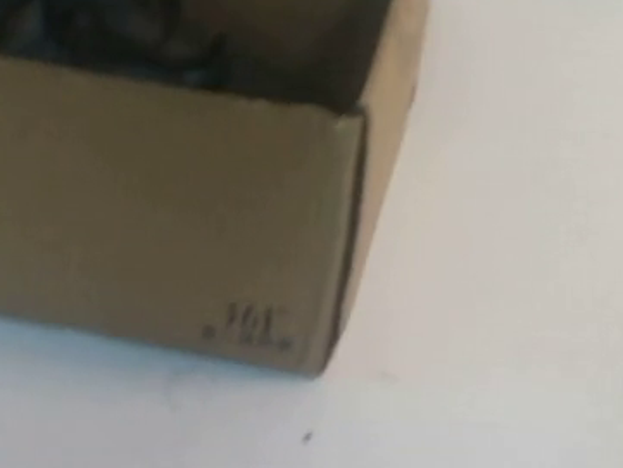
what is distance of the point at column 68, row 0 to the camera
[centimetres] Round it. Don't use digits. Answer: Fifty centimetres
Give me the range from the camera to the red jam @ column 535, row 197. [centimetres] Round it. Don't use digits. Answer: Not in frame
Give the pixel coordinates of the box. Answer: column 80, row 223
Determine whether the point at column 195, row 38 is located at a distance greater than 80 centimetres from the camera. Answer: No
